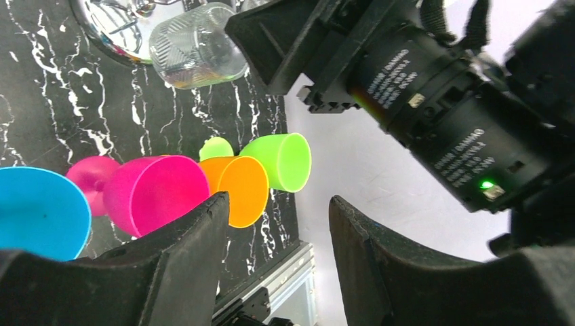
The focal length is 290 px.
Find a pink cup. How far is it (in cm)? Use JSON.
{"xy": [156, 188], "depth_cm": 31.4}
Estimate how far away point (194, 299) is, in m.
0.093
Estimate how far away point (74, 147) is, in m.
0.342
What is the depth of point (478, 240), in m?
0.525
